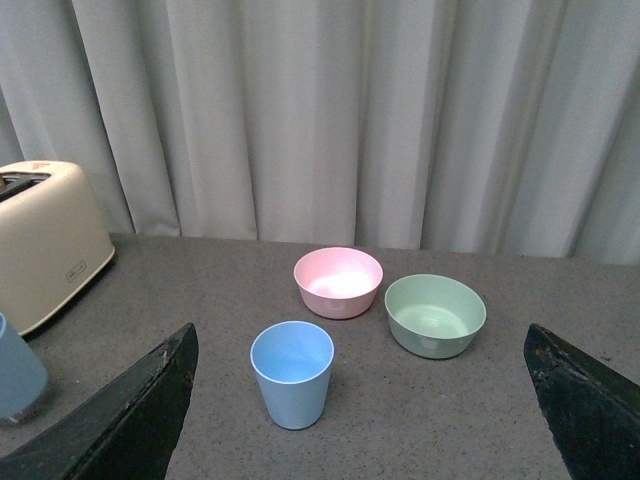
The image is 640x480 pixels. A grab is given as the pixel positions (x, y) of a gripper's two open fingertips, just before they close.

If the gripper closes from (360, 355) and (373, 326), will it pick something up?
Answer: No

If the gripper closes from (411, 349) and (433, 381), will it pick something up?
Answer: No

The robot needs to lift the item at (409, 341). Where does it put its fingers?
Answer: [[448, 335], [457, 369]]

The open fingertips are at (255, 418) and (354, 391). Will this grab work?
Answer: No

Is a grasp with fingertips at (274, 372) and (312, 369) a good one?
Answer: No

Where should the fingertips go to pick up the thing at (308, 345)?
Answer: [[245, 375], [340, 367]]

